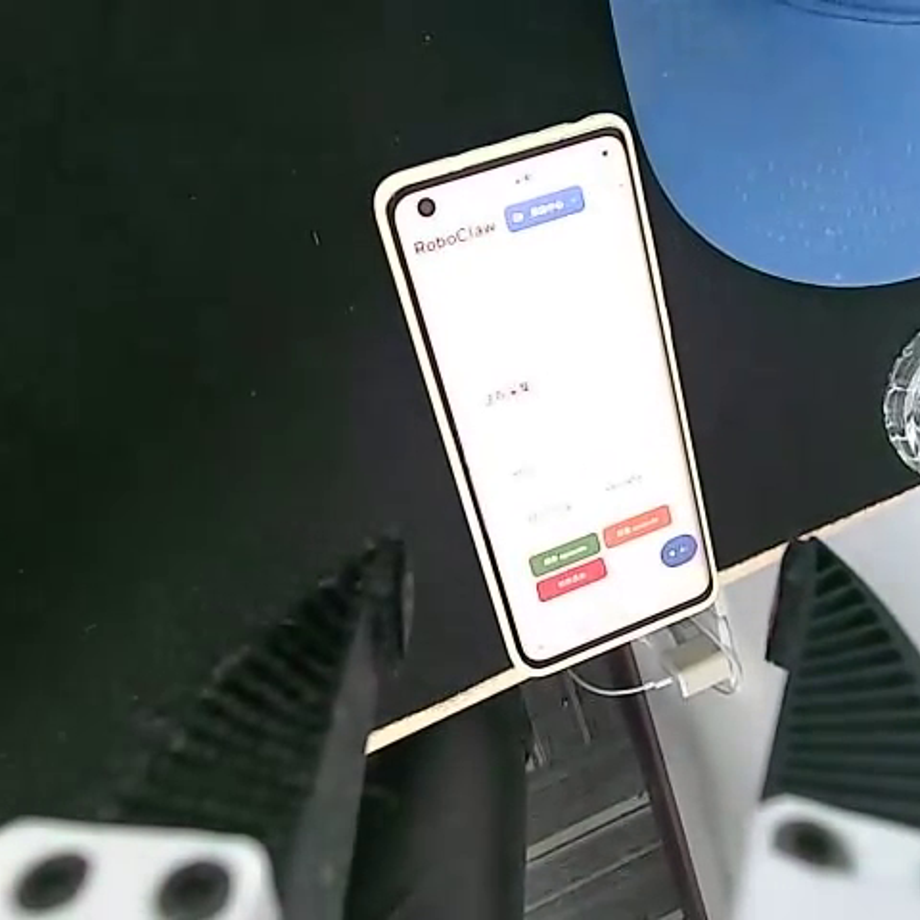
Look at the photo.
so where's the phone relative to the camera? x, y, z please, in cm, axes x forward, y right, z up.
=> [26.3, 1.5, 2.0]
